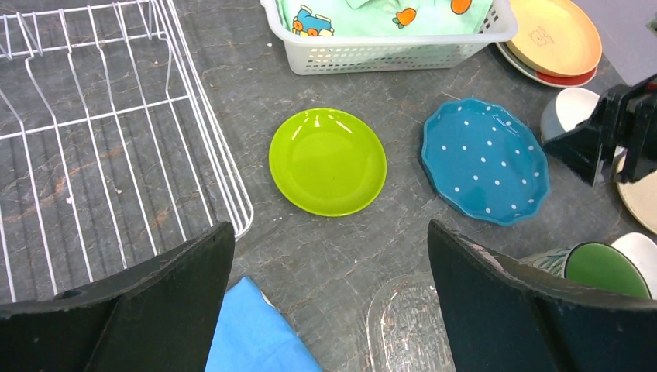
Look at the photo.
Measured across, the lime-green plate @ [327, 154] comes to 15.0 centimetres.
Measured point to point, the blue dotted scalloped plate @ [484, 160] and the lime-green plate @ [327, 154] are 23.1 centimetres apart.
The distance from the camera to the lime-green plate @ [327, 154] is 43.9 centimetres.
